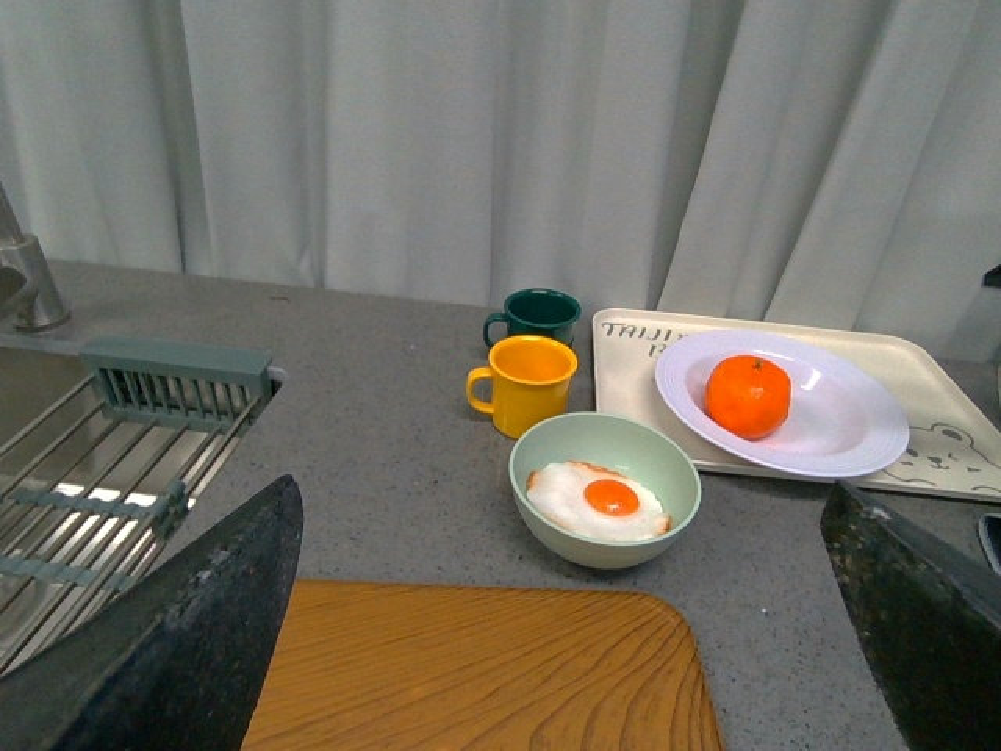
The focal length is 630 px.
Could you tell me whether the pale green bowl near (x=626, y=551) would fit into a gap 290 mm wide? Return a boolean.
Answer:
True
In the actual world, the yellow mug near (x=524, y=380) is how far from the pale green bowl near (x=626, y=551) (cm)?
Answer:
Roughly 17.1 cm in a straight line.
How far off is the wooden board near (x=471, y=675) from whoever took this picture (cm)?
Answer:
The depth is 34.8 cm.
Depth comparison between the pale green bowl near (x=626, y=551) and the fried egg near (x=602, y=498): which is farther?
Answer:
The fried egg, I'd say.
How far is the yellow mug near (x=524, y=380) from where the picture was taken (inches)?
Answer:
20.1 in from the camera.
